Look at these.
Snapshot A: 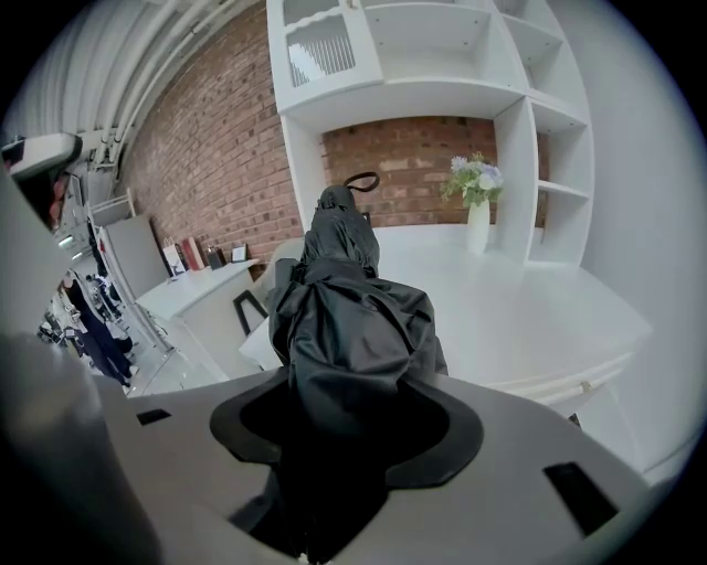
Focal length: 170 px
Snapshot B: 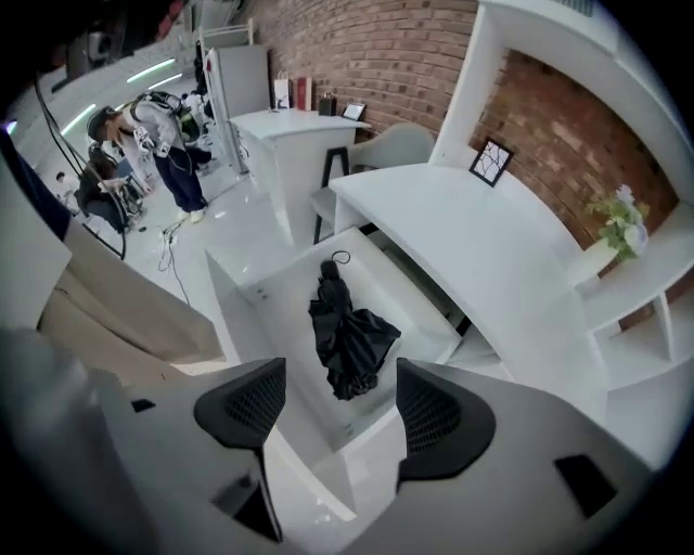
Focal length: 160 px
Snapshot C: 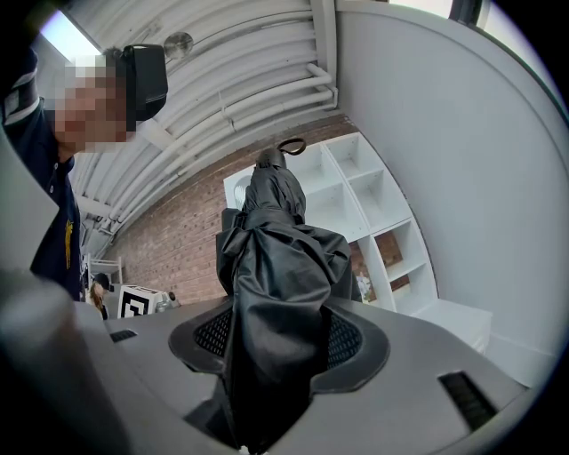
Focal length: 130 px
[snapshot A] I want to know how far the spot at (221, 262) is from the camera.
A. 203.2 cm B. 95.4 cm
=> B
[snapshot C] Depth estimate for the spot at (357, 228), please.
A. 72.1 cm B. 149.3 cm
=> A
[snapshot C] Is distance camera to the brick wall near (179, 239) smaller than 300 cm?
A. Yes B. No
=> A
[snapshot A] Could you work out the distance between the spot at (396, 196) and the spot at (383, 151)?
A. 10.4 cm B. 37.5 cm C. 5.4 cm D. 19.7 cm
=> D
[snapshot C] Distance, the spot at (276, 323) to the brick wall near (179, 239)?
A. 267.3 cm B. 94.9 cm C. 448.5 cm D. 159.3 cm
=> D
